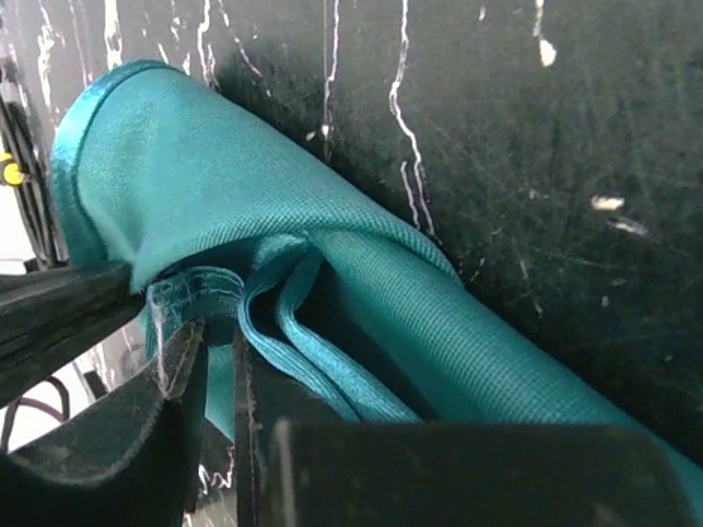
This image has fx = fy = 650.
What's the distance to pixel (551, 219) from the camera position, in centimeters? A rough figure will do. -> 8 centimeters.
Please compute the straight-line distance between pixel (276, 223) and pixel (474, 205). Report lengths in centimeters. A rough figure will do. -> 3 centimeters.
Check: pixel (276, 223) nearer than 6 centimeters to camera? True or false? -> False.
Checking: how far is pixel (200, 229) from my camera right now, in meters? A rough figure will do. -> 0.11 meters.
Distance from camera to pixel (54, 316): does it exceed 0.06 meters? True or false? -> True.
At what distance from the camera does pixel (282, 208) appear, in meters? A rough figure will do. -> 0.10 meters.
